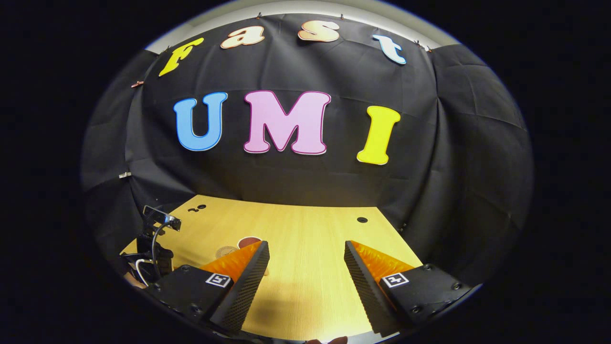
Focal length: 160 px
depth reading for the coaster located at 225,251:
15.9 inches
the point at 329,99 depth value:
21.2 inches
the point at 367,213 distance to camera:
27.2 inches
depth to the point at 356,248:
4.8 inches
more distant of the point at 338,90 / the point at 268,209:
The point at 268,209
